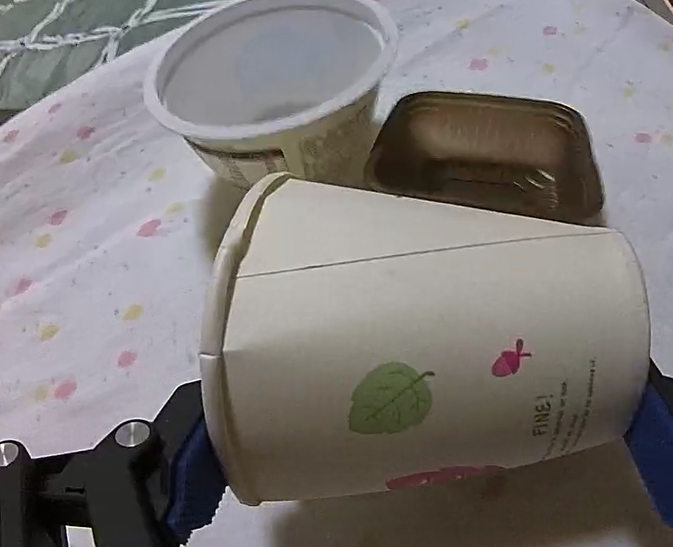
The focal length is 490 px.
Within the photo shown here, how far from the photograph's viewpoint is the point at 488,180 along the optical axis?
0.174 metres

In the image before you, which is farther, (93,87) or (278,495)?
(93,87)

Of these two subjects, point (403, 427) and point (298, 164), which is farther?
point (298, 164)

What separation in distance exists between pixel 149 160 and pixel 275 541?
16.4 cm

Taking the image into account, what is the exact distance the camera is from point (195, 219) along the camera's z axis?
0.189 m

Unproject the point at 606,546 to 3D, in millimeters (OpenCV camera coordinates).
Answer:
(68, 78, 105)

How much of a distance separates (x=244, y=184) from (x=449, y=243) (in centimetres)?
9.8

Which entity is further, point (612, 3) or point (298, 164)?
point (612, 3)

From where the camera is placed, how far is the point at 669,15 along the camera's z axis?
579 mm

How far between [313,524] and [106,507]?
75mm

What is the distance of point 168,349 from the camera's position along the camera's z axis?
16.1 cm

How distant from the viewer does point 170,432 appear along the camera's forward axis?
0.086 m

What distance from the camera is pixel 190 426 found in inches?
3.42

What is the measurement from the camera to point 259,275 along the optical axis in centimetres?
9.1

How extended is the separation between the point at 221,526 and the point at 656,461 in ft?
0.375

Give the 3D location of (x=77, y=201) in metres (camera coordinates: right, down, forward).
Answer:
(-0.122, -0.029, 0.204)

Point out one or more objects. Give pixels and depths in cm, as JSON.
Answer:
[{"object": "white plastic tub", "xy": [275, 82], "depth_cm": 18.6}, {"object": "white spotted cloth", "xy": [35, 290], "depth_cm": 18.4}, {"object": "brown plastic tray", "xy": [486, 154], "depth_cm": 17.1}, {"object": "white paper cup", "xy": [426, 346], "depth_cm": 8.4}]

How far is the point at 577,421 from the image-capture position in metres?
0.085
